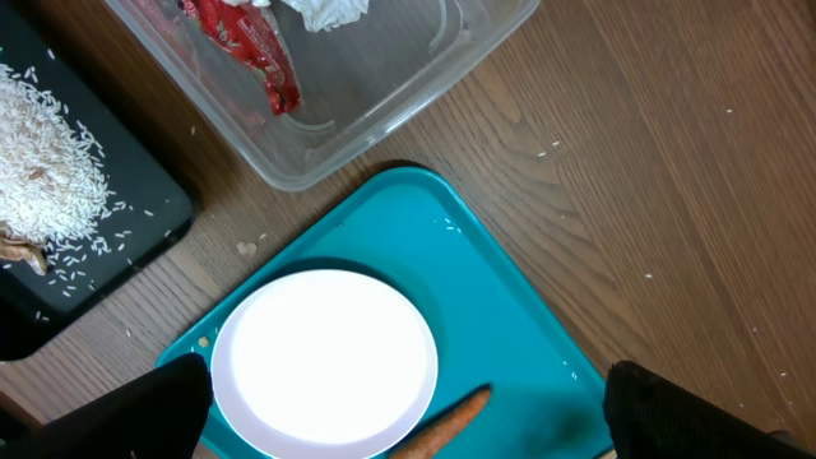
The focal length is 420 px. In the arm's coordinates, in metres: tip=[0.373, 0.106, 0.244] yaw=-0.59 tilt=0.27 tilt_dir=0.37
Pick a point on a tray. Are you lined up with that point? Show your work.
Tray: pixel (403, 235)
Going straight down, the gripper lands at: (360, 202)
Error right in the image: about 0.035 m
Error up in the image: about -0.029 m
Image right, in the arm's axes = (cos(yaw), sin(yaw)) = (cos(-0.59), sin(-0.59)) = (0.831, -0.556)
Image up, in the arm's axes = (-sin(yaw), cos(yaw)) = (0.556, 0.831)
Move = error right * image right + error up * image up = 0.035 * (0.831, -0.556) + (-0.029) * (0.556, 0.831) = (0.013, -0.044) m
Target = tip + move = (0.373, 0.106) + (0.013, -0.044) = (0.386, 0.062) m
Distance to move = sqrt(0.013^2 + (-0.044)^2) = 0.046 m
Lined up (within 0.02 m)? 0.046 >= 0.02, so no
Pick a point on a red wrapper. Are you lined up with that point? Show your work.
Red wrapper: pixel (242, 29)
Going straight down, the gripper lands at: (360, 202)
Error right in the image: about -0.075 m
Error up in the image: about 0.117 m
Image right, in the arm's axes = (cos(yaw), sin(yaw)) = (cos(-0.59), sin(-0.59)) = (0.831, -0.556)
Image up, in the arm's axes = (-sin(yaw), cos(yaw)) = (0.556, 0.831)
Move = error right * image right + error up * image up = -0.075 * (0.831, -0.556) + 0.117 * (0.556, 0.831) = (0.003, 0.139) m
Target = tip + move = (0.373, 0.106) + (0.003, 0.139) = (0.376, 0.245) m
Distance to move = sqrt(0.003^2 + 0.139^2) = 0.139 m
Lined up (within 0.02 m)? 0.139 >= 0.02, so no
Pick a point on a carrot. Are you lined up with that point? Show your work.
Carrot: pixel (440, 437)
Going straight down, the gripper lands at: (360, 202)
Error right in the image: about 0.069 m
Error up in the image: about -0.218 m
Image right, in the arm's axes = (cos(yaw), sin(yaw)) = (cos(-0.59), sin(-0.59)) = (0.831, -0.556)
Image up, in the arm's axes = (-sin(yaw), cos(yaw)) = (0.556, 0.831)
Move = error right * image right + error up * image up = 0.069 * (0.831, -0.556) + (-0.218) * (0.556, 0.831) = (-0.064, -0.220) m
Target = tip + move = (0.373, 0.106) + (-0.064, -0.220) = (0.309, -0.114) m
Distance to move = sqrt((-0.064)^2 + (-0.220)^2) = 0.229 m
Lined up (within 0.02 m)? 0.229 >= 0.02, so no
